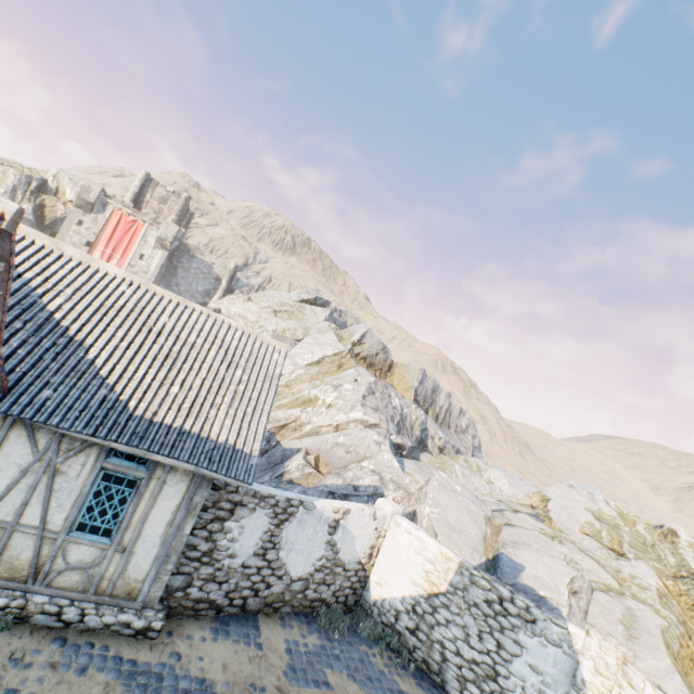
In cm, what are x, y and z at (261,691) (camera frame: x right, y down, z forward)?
(-165, 669, 674)

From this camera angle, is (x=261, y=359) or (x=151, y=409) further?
(x=261, y=359)

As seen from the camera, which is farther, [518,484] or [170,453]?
[518,484]

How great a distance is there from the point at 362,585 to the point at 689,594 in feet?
36.6

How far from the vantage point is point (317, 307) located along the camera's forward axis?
42344mm

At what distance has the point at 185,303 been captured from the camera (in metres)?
8.84

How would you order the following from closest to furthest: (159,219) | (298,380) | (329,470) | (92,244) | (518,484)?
(329,470)
(518,484)
(298,380)
(92,244)
(159,219)

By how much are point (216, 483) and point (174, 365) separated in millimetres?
2770

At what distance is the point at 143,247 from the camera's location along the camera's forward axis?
35781mm

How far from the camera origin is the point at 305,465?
1634 cm

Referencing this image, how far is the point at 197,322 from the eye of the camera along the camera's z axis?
873cm

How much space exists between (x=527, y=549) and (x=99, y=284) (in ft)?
47.6

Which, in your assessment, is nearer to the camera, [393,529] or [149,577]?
[149,577]

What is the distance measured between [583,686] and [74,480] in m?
11.5

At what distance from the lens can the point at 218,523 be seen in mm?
7781

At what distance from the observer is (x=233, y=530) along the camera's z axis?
8008 mm

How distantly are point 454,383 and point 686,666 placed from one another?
71.9 metres

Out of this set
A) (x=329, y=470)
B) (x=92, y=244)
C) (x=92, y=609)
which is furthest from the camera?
(x=92, y=244)

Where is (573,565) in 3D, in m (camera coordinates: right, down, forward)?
(7.15, 6.91, 10.97)

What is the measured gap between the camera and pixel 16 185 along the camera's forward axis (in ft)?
109

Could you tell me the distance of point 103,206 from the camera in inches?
1358

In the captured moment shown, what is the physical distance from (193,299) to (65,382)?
36566mm

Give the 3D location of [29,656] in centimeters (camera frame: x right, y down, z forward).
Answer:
(-515, 502, 563)
